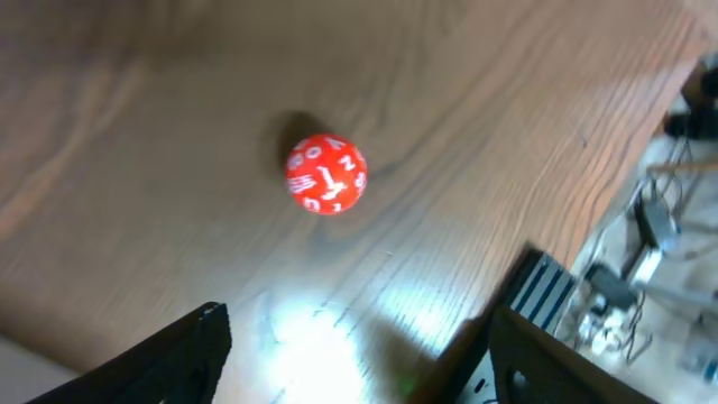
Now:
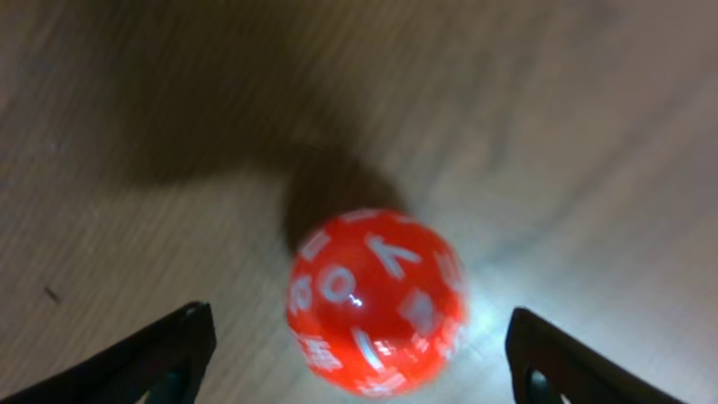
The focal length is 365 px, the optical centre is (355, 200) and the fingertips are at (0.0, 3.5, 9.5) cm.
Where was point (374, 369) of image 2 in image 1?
[328, 184]
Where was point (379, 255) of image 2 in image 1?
[330, 142]
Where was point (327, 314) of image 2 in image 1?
[309, 163]
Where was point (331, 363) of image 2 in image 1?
[310, 184]
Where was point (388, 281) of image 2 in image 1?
[334, 150]
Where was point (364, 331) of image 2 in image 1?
[324, 168]
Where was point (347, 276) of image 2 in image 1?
[317, 149]
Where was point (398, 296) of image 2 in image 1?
[338, 156]
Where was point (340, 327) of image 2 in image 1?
[315, 167]
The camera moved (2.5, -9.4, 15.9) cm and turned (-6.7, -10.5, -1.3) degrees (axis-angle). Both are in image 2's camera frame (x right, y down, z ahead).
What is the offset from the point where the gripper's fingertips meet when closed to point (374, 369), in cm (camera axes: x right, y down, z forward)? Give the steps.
Match in image 1: (328, 184)
Lens distortion: small
Without the rotation = (328, 184) rotated by (6.7, 10.5, 1.3) degrees = (396, 141)
Parallax in y = 141 − 369 = -228 px
Pixels from centre = 141 − 200 = -59 px
Depth = (focal length × move down − pixels from centre × move ahead) / parallax = (365 × (-9.4) − (-59) × 15.9) / (-228) = (-3431 − (-938.1)) / (-228) = -2492.9 / (-228) = 10.9 cm
Right of the camera = (x − centre x) × depth / focal length = (374 − 355) × 10.9 / 365 = 0.6 cm
Down from the camera = (y − centre y) × depth / focal length = (369 − 200) × 10.9 / 365 = 5.0 cm
Offset = (right, down, depth) − fingertips = (0.6, 5.0, 10.9) − (0.0, 3.5, 9.5) = (0.6, 1.5, 1.4) cm
Is that point where the fingertips would close? no
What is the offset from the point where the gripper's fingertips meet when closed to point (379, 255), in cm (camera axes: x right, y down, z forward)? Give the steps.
Match in image 1: (330, 142)
Lens distortion: small
Without the rotation = (330, 142) rotated by (6.7, 10.5, 1.3) degrees = (399, 97)
Parallax in y = 97 − 255 = -158 px
Pixels from centre = 97 − 200 = -103 px
Depth = (focal length × move down − pixels from centre × move ahead) / parallax = (365 × (-9.4) − (-103) × 15.9) / (-158) = (-3431 − (-1637.7)) / (-158) = -1793.3 / (-158) = 11.3 cm
Right of the camera = (x − centre x) × depth / focal length = (379 − 355) × 11.3 / 365 = 0.7 cm
Down from the camera = (y − centre y) × depth / focal length = (255 − 200) × 11.3 / 365 = 1.7 cm
Offset = (right, down, depth) − fingertips = (0.7, 1.7, 11.3) − (0.0, 3.5, 9.5) = (0.7, -1.8, 1.8) cm
Is that point where the fingertips would close? no
